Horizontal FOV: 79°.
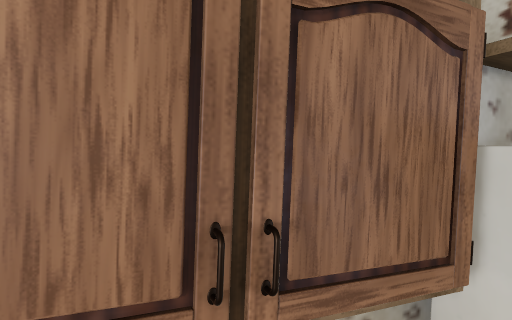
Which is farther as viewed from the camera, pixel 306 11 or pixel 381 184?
pixel 381 184

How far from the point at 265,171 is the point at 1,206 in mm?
308

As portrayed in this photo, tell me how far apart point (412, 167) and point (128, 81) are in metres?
0.494

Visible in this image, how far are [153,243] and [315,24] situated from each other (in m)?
0.389

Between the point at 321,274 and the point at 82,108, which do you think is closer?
the point at 82,108

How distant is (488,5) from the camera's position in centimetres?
104.7

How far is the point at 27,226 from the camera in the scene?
339 millimetres

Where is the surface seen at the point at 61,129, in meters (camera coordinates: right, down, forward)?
(-0.216, -0.034, 0.348)

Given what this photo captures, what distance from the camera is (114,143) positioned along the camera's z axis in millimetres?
370

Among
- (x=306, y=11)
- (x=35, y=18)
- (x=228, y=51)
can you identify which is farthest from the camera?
(x=306, y=11)

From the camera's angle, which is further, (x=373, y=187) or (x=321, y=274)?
(x=373, y=187)

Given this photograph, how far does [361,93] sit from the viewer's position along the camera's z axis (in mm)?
517

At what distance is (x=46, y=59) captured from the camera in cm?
33.9

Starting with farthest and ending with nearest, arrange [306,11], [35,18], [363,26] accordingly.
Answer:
[363,26], [306,11], [35,18]

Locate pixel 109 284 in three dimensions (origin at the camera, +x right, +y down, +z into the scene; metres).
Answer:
(-0.176, 0.149, 0.375)

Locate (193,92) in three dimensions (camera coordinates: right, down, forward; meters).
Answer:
(-0.083, -0.089, 0.414)

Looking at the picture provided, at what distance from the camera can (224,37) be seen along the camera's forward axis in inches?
16.38

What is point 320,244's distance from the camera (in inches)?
19.56

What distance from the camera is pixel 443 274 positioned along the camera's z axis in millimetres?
618

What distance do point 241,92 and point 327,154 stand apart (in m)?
0.167

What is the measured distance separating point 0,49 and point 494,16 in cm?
131.4

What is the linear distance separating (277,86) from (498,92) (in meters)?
1.165

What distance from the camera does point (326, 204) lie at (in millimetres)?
498
